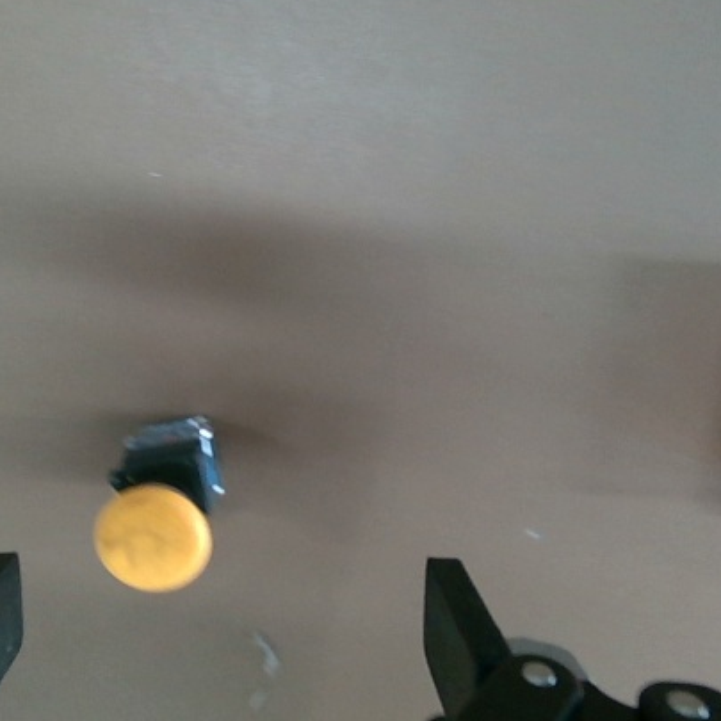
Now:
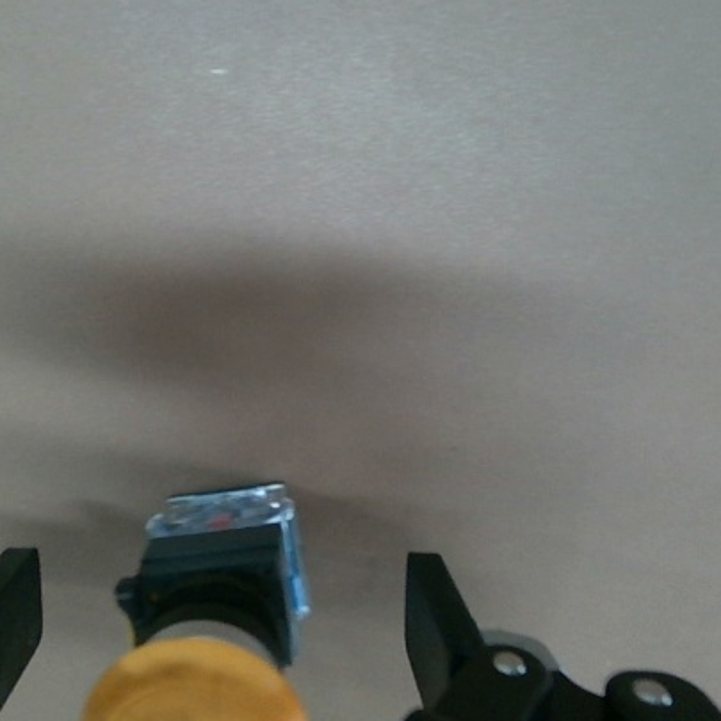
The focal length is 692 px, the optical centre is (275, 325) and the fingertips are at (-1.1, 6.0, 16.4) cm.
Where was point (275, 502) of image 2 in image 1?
[201, 429]
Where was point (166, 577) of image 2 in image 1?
[136, 469]
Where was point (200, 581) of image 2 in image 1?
[155, 470]
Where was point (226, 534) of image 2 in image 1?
[171, 445]
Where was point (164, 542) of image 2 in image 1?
[135, 451]
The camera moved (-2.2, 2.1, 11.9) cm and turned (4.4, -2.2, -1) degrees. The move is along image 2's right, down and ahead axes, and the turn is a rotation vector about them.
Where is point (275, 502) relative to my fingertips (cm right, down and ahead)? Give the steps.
In image 1: (201, 429)
Lens distortion: small
Corrected for the turn = (201, 429) rotated by (-4.4, 2.2, 1) degrees = (225, 483)
Shift in x = 225 − 275 = -50 px
Pixels from centre = 225 − 275 = -50 px
Depth = (focal length × move right − pixels from centre × move ahead) / shift = (692 × (-2.2) − (-50) × 11.9) / (-50) = (-1522.4 − (-595)) / (-50) = -927.4 / (-50) = 18.5 cm
Right of the camera = (x − centre x) × depth / focal length = (275 − 275) × 18.5 / 692 = 0.0 cm
Down from the camera = (y − centre y) × depth / focal length = (502 − 325) × 18.5 / 692 = 4.7 cm
From the fingertips = (right, down, depth) − fingertips = (0.0, 4.7, 18.5) − (-1.1, 6.0, 16.4) = (1.1, -1.3, 2.1) cm
Between the fingers? no
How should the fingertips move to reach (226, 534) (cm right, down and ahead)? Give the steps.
In image 1: (171, 445)
Lens distortion: small
Corrected for the turn = (171, 445) rotated by (-4.4, 2.2, 1) degrees = (194, 498)
Shift in y = 498 − 534 = -36 px
Pixels from centre = 498 − 325 = 173 px
Depth = (focal length × move down − pixels from centre × move ahead) / shift = (692 × 2.1 − 173 × 11.9) / (-36) = (1453.2 − 2058.7) / (-36) = -605.5 / (-36) = 16.8 cm
Right of the camera = (x − centre x) × depth / focal length = (226 − 275) × 16.8 / 692 = -1.2 cm
Down from the camera = (y − centre y) × depth / focal length = (534 − 325) × 16.8 / 692 = 5.1 cm
From the fingertips = (right, down, depth) − fingertips = (-1.2, 5.1, 16.8) − (-1.1, 6.0, 16.4) = (-0.1, -0.9, 0.4) cm
Between the fingers? maybe
